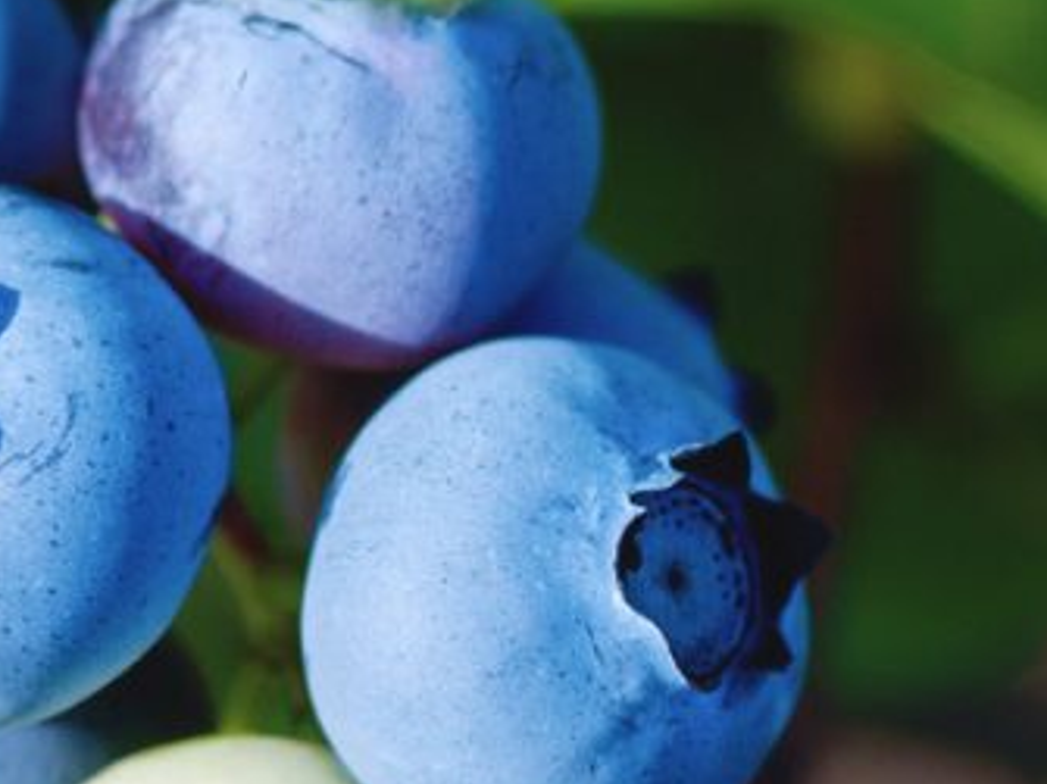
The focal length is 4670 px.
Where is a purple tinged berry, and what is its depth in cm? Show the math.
Pixel: (339, 154)
Opposite edges: (82, 104), (589, 204)
Size in pixels = √((589 - 82)² + (204 - 104)²) = 517 px
Real size ≈ 1.4 cm
Depth = focal length × real size / size in pixels = 4670 × 1.4 / 517 = 12.6 cm
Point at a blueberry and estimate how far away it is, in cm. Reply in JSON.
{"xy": [554, 607], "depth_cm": 11.8}
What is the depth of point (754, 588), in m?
0.121
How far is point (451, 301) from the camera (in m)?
0.123
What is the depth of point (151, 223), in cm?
12.4
